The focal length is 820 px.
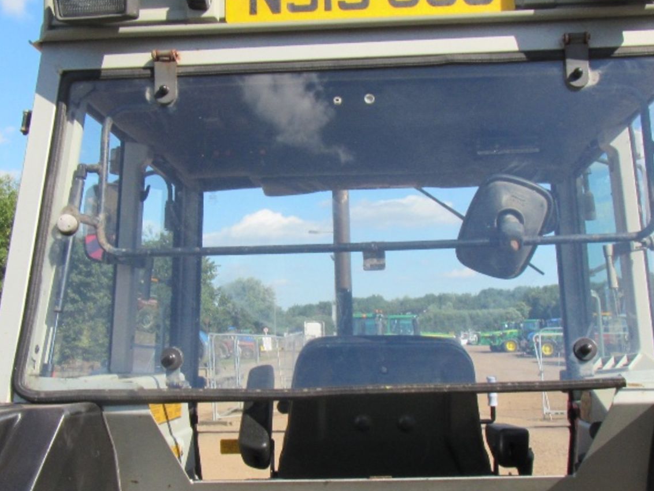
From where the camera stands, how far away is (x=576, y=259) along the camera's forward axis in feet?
7.68

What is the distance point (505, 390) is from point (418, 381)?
221mm

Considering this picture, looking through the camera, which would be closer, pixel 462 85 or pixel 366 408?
pixel 462 85

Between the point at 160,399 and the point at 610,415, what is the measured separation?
1.10 metres

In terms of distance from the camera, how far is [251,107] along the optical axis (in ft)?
7.68

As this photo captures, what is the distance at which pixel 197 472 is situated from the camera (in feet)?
8.82

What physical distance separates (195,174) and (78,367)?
70 centimetres

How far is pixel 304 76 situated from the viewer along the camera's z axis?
7.51ft

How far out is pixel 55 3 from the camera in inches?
88.0

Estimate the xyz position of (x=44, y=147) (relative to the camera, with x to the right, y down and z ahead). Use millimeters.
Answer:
(-781, -271, 2276)

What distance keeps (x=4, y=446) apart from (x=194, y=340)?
2.35ft

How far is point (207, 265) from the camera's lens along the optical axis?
96.0 inches

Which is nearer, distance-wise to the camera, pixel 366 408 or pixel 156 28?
pixel 156 28

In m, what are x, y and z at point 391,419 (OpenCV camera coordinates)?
(0.21, 0.57, 2.68)

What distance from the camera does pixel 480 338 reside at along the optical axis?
7.14 ft

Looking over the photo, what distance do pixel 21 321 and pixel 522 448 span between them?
1.47 m

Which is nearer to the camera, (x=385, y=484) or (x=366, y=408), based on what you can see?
(x=385, y=484)

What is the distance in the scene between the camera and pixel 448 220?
2.31 meters

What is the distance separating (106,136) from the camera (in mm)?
2387

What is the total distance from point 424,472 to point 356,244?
87 cm

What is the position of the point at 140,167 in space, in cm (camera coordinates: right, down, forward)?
(-58, -24, 255)
